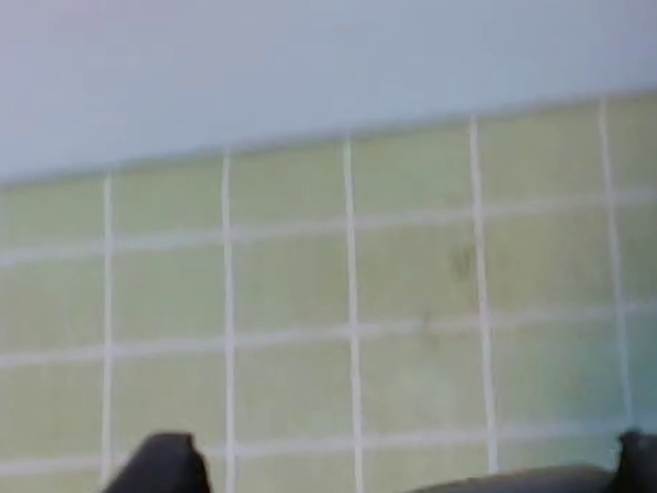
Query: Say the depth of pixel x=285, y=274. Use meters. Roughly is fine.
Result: 0.49
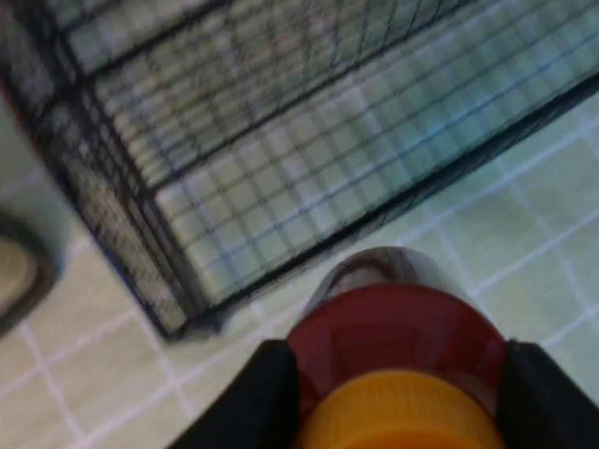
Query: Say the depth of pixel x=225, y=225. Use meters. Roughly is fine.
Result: 0.36
